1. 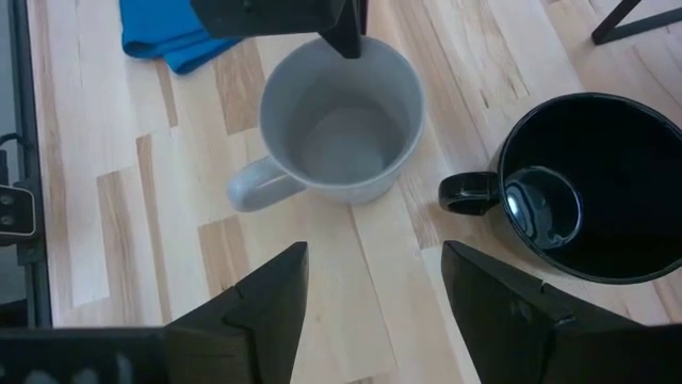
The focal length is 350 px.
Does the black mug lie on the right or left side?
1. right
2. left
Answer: 1
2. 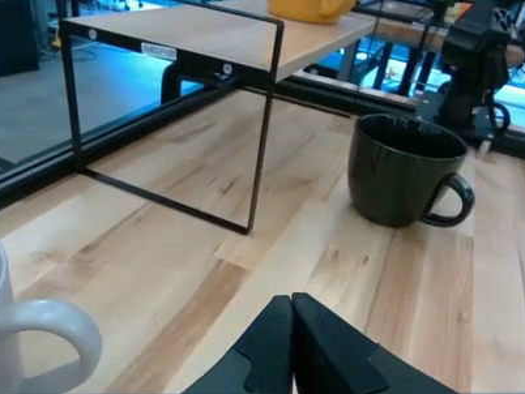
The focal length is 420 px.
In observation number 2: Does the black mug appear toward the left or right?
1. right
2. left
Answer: 1
